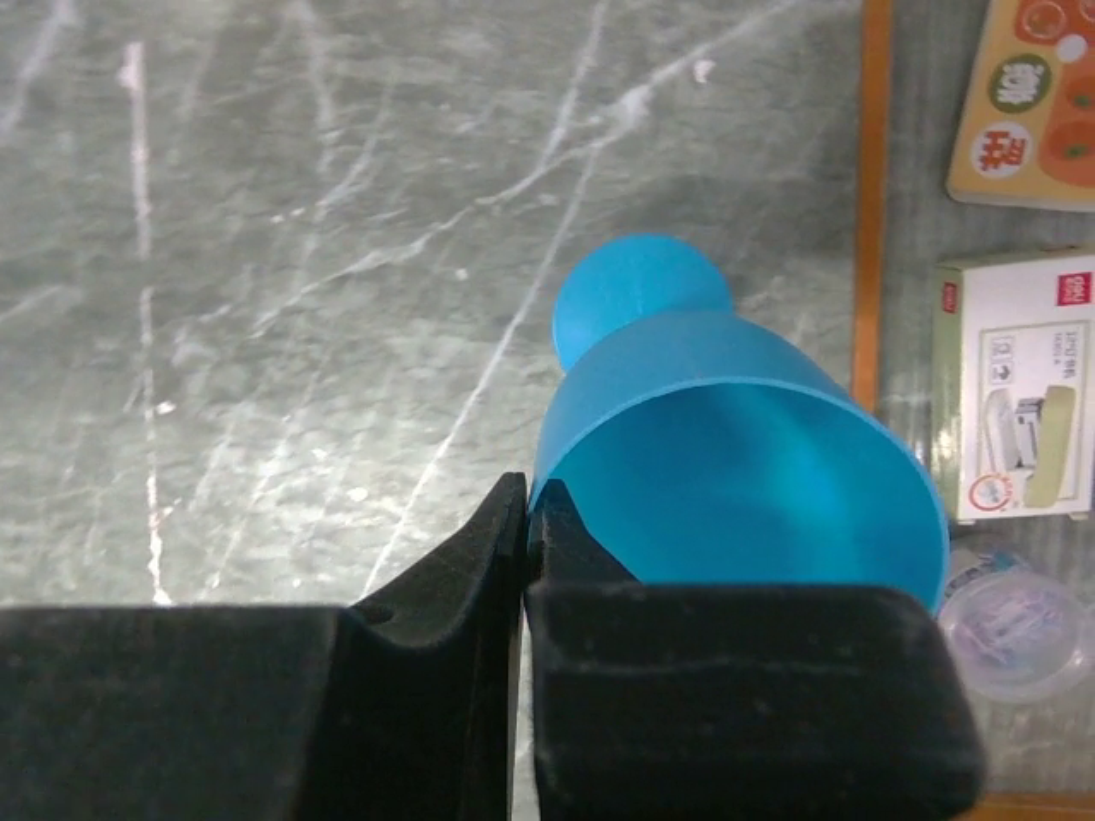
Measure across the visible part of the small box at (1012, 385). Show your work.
Real span ≈ 11.3 cm
Endpoints: (1012, 255), (1012, 517)
Span in the image = 517 − 255 = 262 px
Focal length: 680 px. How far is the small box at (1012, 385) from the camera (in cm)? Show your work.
Depth = focal length × real span / span in the image = 680 × 11.3 / 262 = 29.3 cm
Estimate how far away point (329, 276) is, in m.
0.329
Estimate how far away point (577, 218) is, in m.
0.312
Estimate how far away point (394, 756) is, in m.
0.029
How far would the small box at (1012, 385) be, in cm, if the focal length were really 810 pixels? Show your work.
Depth = focal length × real span / span in the image = 810 × 11.3 / 262 = 34.9 cm
